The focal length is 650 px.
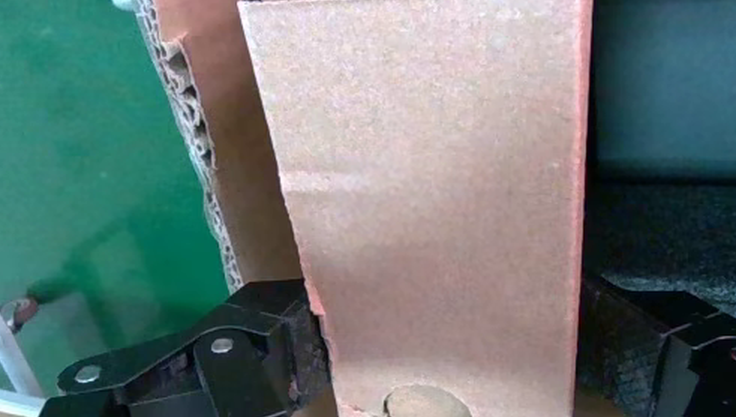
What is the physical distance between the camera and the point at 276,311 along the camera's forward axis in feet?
0.438

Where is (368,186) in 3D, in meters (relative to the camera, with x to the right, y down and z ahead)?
(0.000, -0.004, 0.121)

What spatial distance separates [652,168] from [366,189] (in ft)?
0.897

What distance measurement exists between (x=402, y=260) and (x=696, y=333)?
0.058 m

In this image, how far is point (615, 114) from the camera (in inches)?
13.32

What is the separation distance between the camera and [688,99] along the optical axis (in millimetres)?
325

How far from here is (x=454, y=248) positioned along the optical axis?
122mm

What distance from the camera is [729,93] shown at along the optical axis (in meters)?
0.317

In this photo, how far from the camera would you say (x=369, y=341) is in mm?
138

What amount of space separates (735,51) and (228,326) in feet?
0.953

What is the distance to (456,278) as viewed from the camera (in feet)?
0.409

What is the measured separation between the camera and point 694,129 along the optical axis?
0.330 m

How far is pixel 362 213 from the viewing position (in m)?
0.124

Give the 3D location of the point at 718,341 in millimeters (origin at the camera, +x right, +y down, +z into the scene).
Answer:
(65, 25, 117)

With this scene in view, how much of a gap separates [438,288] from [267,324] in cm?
3.4

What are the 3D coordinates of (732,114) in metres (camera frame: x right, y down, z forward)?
(0.184, -0.047, 0.321)
